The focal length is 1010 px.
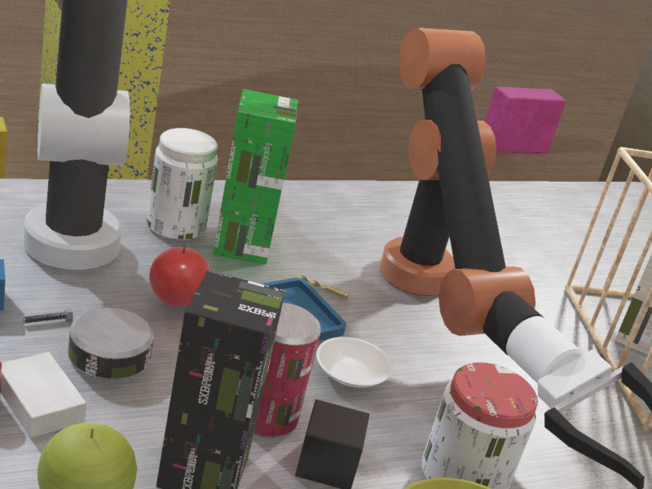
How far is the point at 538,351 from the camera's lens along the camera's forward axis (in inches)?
40.55

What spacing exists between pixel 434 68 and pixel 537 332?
352mm

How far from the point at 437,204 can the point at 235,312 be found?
0.48 metres

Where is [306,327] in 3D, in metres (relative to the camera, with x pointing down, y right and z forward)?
(0.079, -0.018, 0.957)

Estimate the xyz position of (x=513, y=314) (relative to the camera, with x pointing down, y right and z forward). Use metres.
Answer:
(0.074, 0.198, 1.068)

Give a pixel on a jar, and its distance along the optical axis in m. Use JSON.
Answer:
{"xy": [182, 184], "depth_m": 1.234}

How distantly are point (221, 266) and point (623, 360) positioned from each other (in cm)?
50.0

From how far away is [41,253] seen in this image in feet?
3.81

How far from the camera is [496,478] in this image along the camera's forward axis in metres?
0.95

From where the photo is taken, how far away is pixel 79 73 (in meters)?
1.07

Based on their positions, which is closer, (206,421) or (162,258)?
(206,421)

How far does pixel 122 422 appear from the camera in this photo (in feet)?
3.19

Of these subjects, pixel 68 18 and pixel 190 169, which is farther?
pixel 190 169

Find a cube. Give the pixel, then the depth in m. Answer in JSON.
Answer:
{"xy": [332, 445], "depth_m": 0.930}

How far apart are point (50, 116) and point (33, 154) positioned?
1.83 meters

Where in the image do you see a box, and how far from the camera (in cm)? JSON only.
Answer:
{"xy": [255, 176], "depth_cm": 121.2}

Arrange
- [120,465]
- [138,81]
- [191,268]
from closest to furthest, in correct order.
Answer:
[120,465] < [191,268] < [138,81]

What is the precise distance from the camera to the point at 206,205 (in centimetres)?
127.3

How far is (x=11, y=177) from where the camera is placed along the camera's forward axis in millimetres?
2702

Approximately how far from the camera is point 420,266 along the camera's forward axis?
1.28 m
